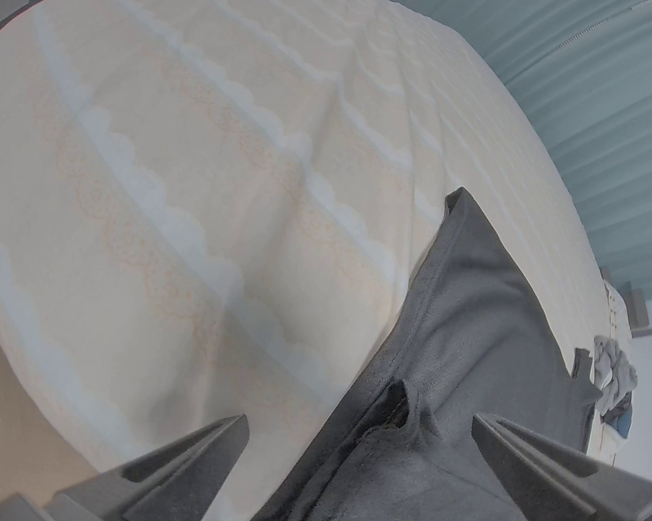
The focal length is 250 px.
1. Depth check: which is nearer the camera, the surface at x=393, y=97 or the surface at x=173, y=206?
the surface at x=173, y=206
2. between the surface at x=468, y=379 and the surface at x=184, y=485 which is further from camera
the surface at x=468, y=379
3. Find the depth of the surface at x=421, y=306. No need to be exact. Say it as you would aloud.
fourteen centimetres
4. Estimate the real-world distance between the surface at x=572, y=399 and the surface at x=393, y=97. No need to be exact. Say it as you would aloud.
forty-eight centimetres
